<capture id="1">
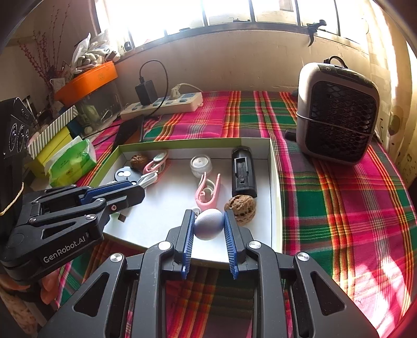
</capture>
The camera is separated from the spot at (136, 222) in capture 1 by 0.175 m.
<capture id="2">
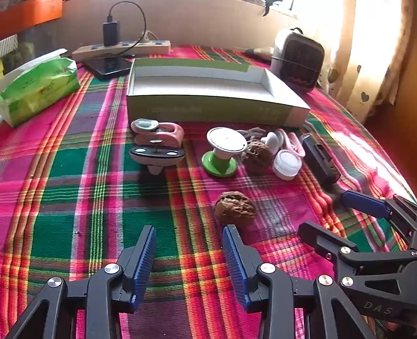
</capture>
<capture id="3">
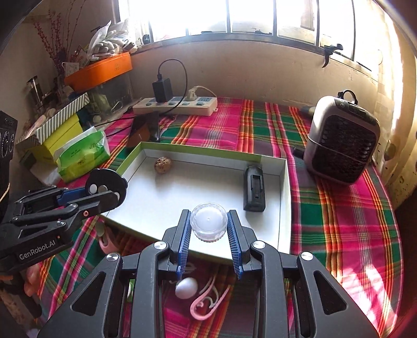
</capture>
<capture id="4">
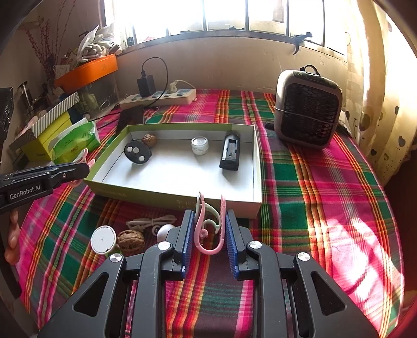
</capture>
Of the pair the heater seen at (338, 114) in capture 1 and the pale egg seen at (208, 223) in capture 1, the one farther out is the heater.
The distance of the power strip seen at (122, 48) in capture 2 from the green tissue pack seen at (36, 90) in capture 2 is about 0.270 m.
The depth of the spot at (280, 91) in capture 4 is 0.215 m.
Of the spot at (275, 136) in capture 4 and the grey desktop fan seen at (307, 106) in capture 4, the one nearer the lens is the grey desktop fan seen at (307, 106) in capture 4.
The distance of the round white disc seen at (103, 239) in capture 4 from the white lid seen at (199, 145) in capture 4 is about 0.185 m.
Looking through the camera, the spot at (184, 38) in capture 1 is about 0.356 m away.
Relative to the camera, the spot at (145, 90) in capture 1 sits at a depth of 0.368 m.
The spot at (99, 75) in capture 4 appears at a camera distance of 0.382 m.
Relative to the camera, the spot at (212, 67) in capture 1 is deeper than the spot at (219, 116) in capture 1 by 0.095 m.
